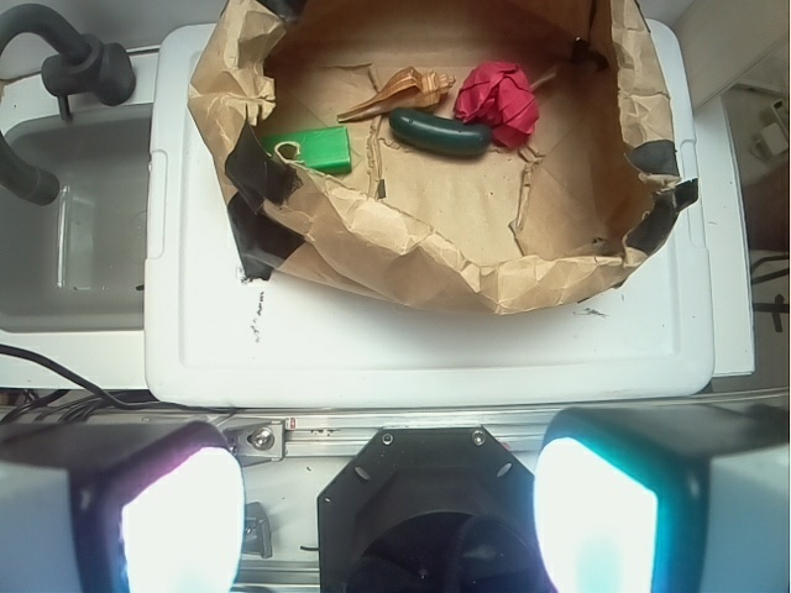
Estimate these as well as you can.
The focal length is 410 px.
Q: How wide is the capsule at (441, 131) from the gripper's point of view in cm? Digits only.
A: 2.5
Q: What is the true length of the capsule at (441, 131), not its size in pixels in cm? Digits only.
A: 7.2
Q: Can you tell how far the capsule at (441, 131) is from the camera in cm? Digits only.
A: 28.3
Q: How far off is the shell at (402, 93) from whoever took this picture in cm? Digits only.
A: 28.4
